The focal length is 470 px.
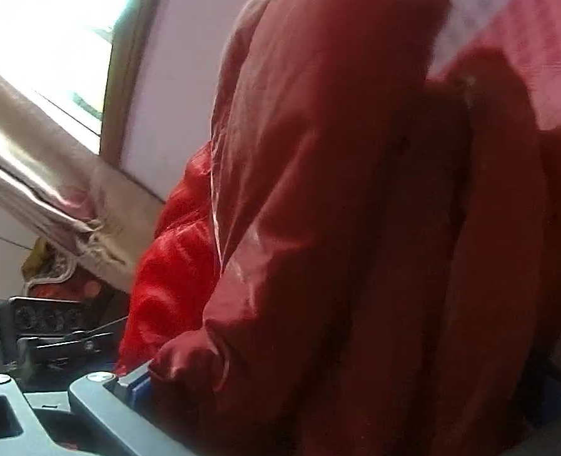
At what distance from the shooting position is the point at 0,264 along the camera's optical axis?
1703 mm

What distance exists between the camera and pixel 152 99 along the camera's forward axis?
0.84m

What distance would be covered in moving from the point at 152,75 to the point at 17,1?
463mm

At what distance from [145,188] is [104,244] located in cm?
18.9

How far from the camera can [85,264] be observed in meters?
1.24

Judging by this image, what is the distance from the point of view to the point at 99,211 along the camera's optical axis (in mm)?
1164

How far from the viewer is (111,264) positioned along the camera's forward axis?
1.21 metres

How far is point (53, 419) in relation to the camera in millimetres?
78

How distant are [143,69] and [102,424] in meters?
0.81

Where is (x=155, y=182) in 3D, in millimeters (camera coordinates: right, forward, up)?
(-313, 1123, 113)

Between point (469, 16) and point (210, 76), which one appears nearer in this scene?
point (469, 16)

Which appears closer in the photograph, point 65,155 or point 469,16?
point 469,16

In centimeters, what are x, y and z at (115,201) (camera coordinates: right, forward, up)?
(-43.8, 117.3, 7.0)

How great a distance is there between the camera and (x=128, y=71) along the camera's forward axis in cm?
79.5

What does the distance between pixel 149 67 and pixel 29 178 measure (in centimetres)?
48.6

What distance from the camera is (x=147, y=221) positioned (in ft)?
3.96

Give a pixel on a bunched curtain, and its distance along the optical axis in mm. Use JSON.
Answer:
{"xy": [7, 133], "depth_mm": 1006}
